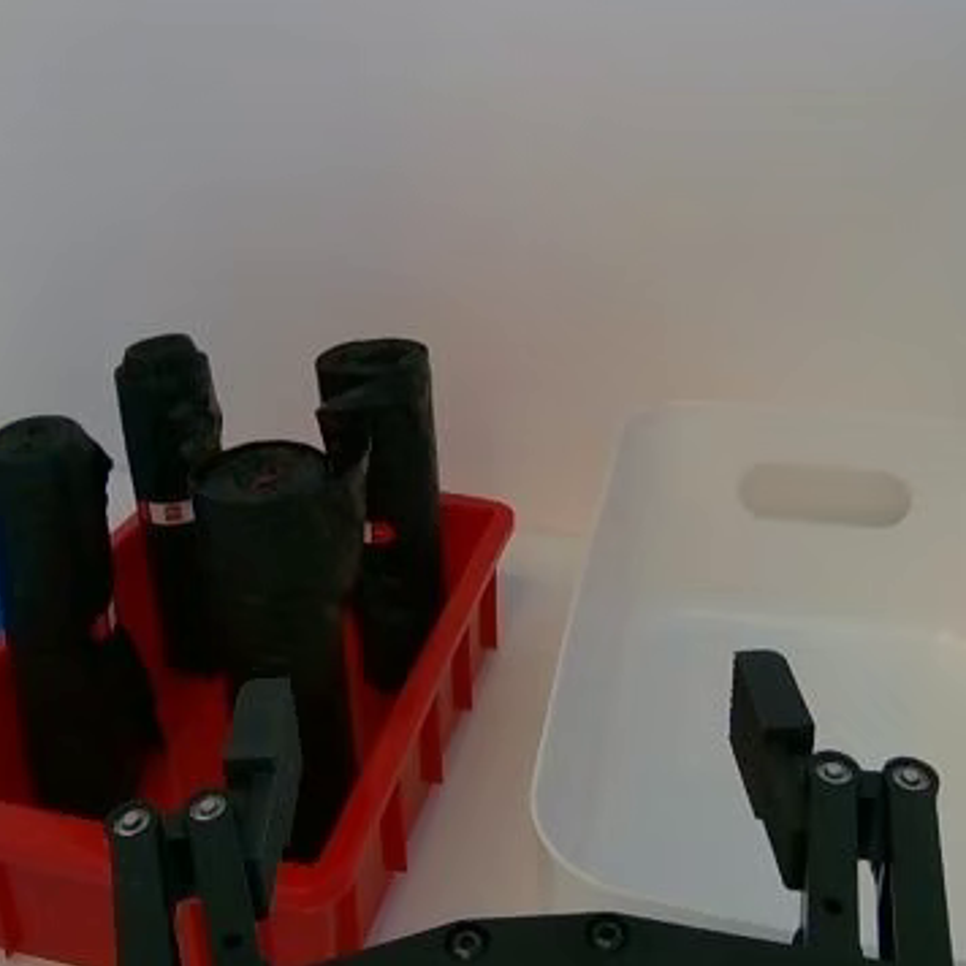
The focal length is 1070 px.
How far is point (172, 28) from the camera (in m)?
0.578
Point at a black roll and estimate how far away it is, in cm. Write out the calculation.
Location: (88, 709)
Opposite edges: (7, 627), (111, 609)
Size in pixels = √((111 − 7)² + (627 − 609)²) = 106 px
Physical size ≈ 3.6 cm
Distance from the camera = focal length × physical size / size in pixels = 1070 × 3.6 / 106 = 36.3 cm
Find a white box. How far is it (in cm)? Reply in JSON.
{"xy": [961, 620], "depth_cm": 51.0}
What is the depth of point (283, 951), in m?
0.333
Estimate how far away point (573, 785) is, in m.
0.371
